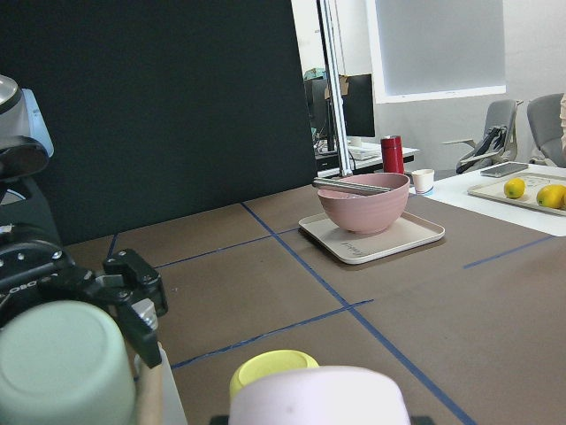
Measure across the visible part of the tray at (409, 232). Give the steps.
Real size ≈ 25.6 cm
Edges: (317, 239), (442, 236)
Size in the image = √((442 - 317)² + (239 - 236)²) = 125 px
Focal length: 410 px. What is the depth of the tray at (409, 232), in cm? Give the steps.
Distance = focal length · real size / size in the image = 410 · 25.6 / 125 = 84.0 cm
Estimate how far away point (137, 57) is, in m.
1.193
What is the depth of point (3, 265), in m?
0.252
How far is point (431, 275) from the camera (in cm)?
65.4
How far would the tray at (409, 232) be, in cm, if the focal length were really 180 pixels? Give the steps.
Distance = focal length · real size / size in the image = 180 · 25.6 / 125 = 36.9 cm
